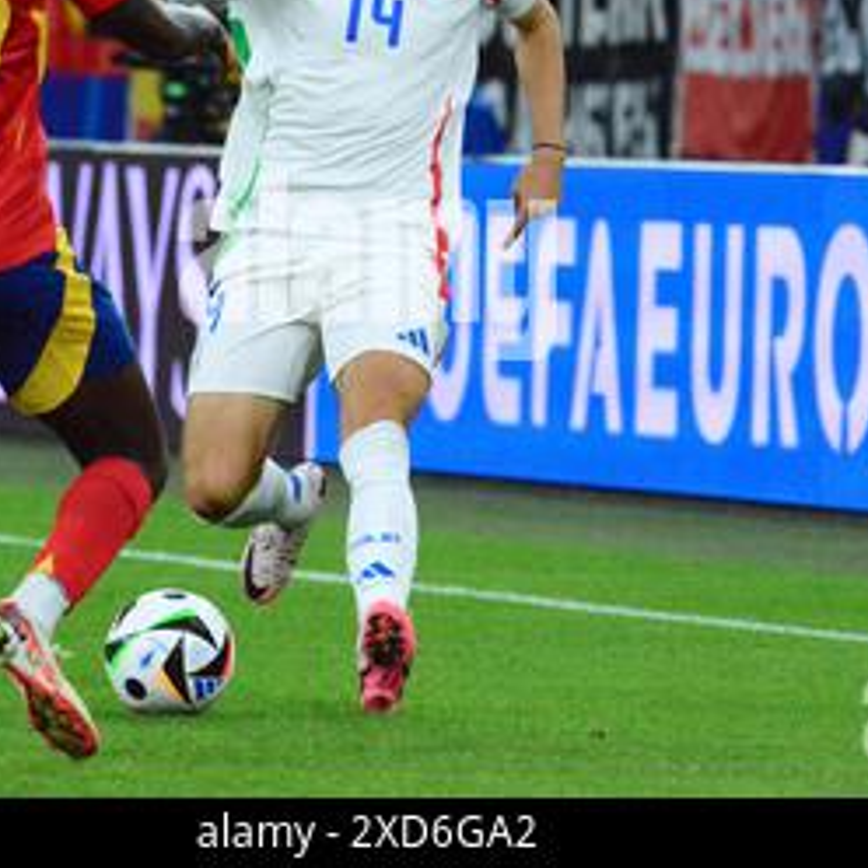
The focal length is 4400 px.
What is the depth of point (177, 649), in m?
10.062
